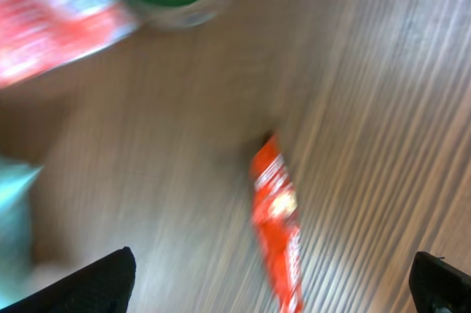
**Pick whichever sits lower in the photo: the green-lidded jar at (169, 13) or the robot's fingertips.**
The robot's fingertips.

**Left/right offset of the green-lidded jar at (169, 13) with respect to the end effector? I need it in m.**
0.058 m to the left.

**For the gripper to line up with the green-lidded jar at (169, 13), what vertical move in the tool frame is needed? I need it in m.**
0.078 m up.

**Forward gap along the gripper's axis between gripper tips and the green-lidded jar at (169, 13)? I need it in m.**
Around 0.107 m.

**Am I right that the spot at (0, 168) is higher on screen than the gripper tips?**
Yes.

